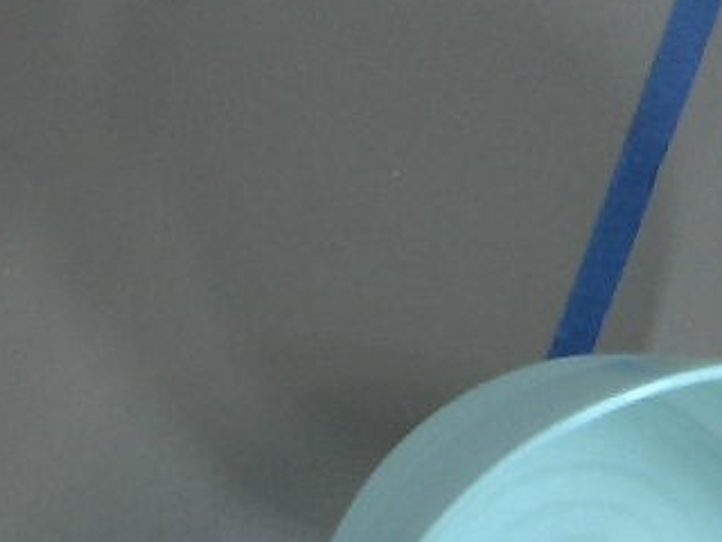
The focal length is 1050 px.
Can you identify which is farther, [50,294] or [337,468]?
[337,468]

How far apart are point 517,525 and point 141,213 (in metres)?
0.094

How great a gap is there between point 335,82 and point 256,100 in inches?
0.64

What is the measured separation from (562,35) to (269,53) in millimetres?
59

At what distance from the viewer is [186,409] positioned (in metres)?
0.222

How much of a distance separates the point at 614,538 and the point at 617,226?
6.3cm

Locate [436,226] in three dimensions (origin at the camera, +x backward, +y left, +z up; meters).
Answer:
(-0.219, -0.015, 0.009)

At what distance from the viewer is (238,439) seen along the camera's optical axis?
0.741 ft

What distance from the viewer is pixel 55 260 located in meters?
0.207

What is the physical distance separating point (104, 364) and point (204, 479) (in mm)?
34

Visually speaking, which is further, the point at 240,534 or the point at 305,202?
the point at 240,534

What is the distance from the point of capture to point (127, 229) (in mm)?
208

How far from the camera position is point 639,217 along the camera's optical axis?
8.95 inches

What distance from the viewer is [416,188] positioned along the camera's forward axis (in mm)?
216

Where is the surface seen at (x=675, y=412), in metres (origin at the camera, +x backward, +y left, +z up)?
(-0.205, -0.058, -0.026)

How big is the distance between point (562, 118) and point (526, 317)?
1.68 inches

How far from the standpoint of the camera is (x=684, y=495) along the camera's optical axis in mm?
210

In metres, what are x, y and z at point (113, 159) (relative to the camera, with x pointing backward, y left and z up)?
(-0.203, 0.049, 0.022)

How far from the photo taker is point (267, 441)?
0.227 metres

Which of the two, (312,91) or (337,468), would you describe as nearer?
(312,91)

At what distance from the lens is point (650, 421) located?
20.5cm
